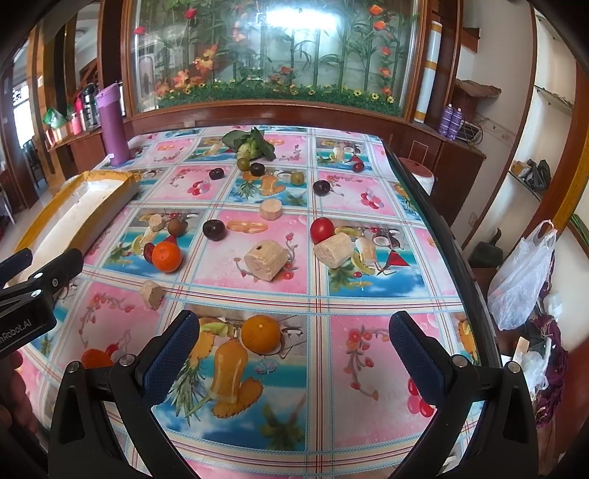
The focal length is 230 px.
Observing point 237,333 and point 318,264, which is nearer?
point 237,333

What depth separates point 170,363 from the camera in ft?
0.24

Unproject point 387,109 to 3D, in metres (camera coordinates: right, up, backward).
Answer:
(0.576, 0.826, -1.108)

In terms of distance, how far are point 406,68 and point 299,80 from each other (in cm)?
67.3

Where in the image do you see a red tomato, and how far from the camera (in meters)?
[322,229], 0.262 meters

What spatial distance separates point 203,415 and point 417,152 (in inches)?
59.46

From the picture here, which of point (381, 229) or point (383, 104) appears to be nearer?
point (381, 229)

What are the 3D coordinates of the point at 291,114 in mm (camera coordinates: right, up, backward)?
(-7, 744, -1128)

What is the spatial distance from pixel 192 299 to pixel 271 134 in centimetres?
44.9

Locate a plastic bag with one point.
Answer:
(522,280)

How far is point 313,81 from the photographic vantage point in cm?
105.7

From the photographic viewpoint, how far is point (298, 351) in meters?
0.18

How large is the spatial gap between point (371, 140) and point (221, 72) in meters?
1.09

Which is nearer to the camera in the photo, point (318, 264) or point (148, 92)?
point (318, 264)

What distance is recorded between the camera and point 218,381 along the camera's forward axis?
0.510ft

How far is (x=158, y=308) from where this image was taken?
0.20 m

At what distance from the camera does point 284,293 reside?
0.736 ft

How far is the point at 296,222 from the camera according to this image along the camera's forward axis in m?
0.30

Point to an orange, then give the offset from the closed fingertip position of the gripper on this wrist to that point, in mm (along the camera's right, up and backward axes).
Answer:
(260,334), offset (-26, -32, -37)

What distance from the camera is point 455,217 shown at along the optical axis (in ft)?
4.45
